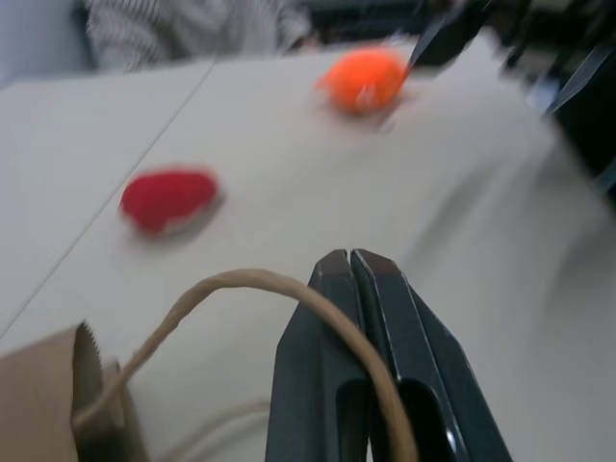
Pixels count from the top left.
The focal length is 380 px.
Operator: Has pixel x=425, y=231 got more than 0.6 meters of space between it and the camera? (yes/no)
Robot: no
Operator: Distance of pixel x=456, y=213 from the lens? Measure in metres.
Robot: 0.289 meters
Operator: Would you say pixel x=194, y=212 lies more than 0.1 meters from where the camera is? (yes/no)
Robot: yes
